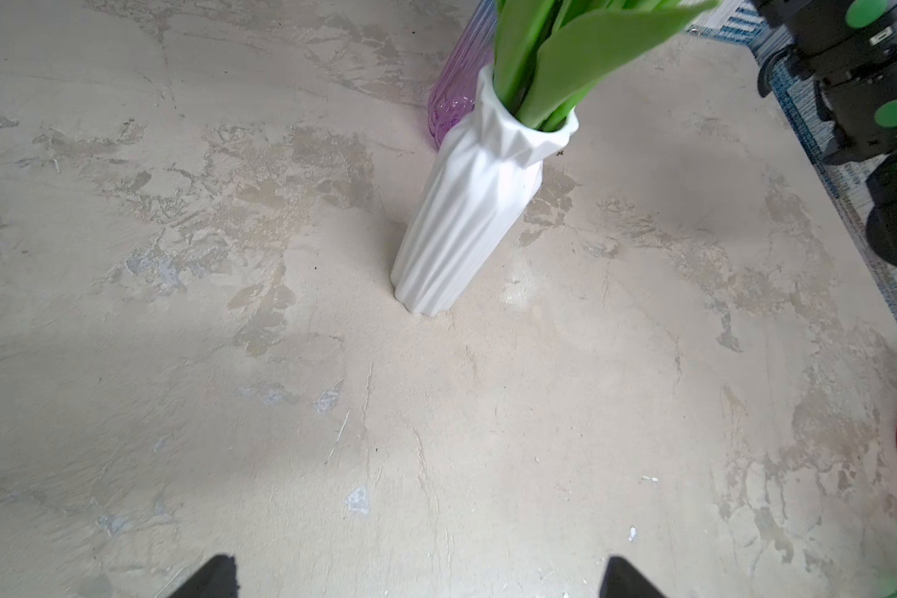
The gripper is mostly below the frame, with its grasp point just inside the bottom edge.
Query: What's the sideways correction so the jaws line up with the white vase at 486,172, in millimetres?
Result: 32 mm to the right, more or less.
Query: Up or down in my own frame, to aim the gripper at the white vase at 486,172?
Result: Shift up.
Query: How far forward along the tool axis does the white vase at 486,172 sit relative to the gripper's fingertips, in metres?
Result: Estimated 0.163 m.
